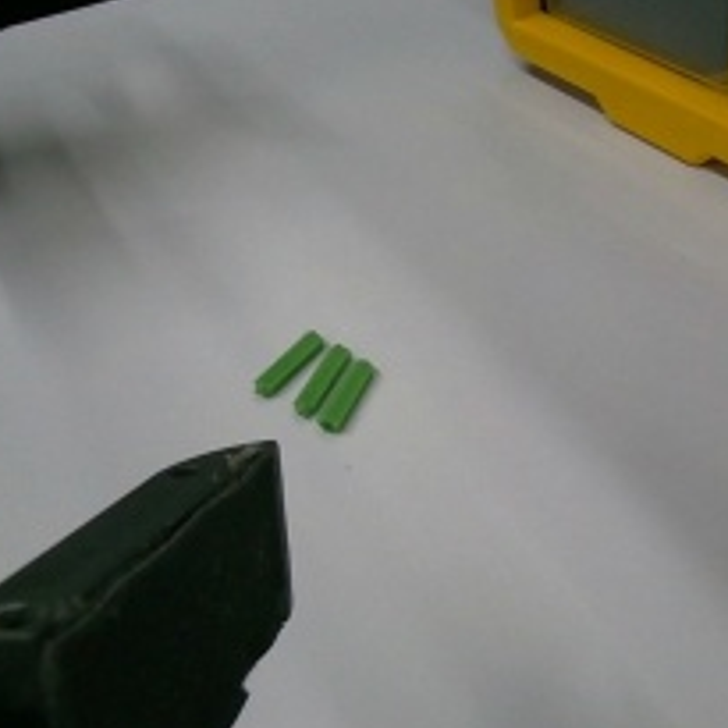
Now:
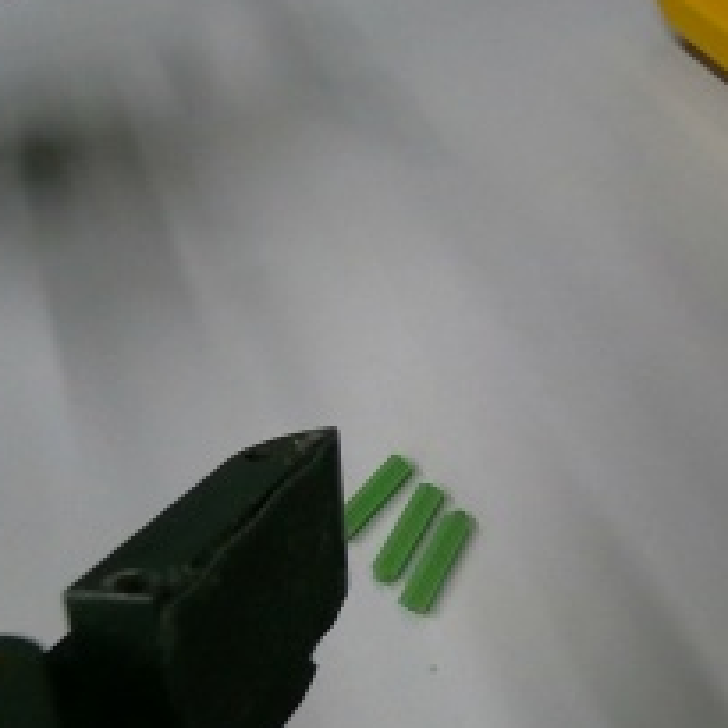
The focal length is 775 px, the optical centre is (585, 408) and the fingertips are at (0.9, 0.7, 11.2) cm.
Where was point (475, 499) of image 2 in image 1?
[378, 356]
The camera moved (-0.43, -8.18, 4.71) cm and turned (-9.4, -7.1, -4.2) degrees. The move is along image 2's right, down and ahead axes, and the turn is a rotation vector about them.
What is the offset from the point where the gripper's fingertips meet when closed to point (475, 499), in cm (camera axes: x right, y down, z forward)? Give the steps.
In image 1: (378, 356)
Lens distortion: small
Corrected for the turn = (378, 356) rotated by (9.4, 7.1, 4.2) degrees = (483, 217)
Shift in y = 217 − 499 = -282 px
Pixels from centre = 217 − 408 = -191 px
Depth = (focal length × move down − pixels from centre × move ahead) ÷ shift = (775 × (-8.18) − (-191) × 4.71) ÷ (-282) = (-6339.5 − (-899.61)) ÷ (-282) = -5439.89 ÷ (-282) = 19.3 cm
Right of the camera = (x − centre x) × depth ÷ focal length = (475 − 585) × 19.3 ÷ 775 = -2.7 cm
Down from the camera = (y − centre y) × depth ÷ focal length = (499 − 408) × 19.3 ÷ 775 = 2.3 cm
From the fingertips = (right, down, depth) − fingertips = (-2.7, 2.3, 19.3) − (0.9, 0.7, 11.2) = (-3.6, 1.6, 8.1) cm
Between the fingers? no
